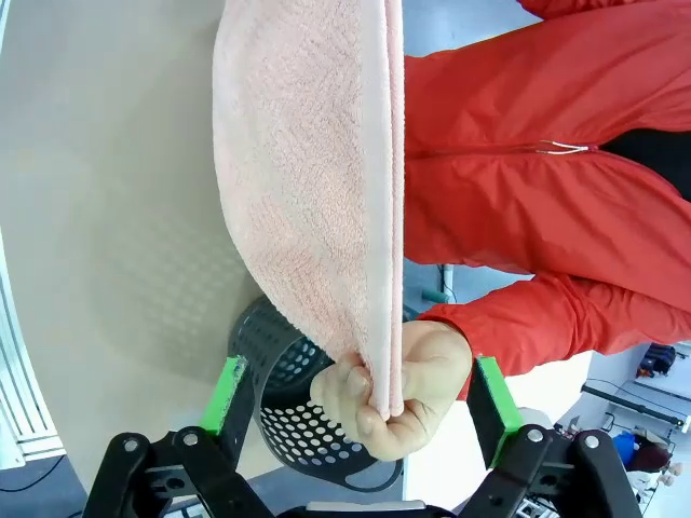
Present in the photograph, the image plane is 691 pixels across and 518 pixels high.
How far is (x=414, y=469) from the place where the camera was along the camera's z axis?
91.2cm

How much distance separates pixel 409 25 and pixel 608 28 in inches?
66.58

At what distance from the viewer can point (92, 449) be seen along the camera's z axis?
46.2 cm

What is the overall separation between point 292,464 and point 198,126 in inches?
18.50

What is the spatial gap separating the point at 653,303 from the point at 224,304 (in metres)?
0.610

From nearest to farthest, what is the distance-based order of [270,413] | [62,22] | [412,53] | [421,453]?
[62,22], [270,413], [421,453], [412,53]

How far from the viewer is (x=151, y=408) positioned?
51.5 centimetres

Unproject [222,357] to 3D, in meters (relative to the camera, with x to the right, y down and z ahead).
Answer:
(-0.191, 0.142, 0.572)

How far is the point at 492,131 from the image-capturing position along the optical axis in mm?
484

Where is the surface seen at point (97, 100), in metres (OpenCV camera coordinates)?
(-0.328, -0.218, 0.409)

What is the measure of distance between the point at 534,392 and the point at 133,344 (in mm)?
1260

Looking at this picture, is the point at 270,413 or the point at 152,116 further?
the point at 270,413

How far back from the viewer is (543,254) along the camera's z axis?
0.481 metres

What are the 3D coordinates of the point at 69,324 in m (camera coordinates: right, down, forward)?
(-0.376, 0.079, 0.434)

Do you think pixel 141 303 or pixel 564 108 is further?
pixel 141 303

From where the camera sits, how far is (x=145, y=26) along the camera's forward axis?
419 millimetres

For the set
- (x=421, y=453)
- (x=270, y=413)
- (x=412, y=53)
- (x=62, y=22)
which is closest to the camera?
(x=62, y=22)

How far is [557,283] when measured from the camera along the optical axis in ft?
1.510

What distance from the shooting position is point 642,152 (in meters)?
0.348

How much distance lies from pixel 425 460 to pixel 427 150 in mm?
782

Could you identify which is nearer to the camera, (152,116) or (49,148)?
(49,148)

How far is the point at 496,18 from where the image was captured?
2.122m

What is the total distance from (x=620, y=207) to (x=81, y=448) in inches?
32.22
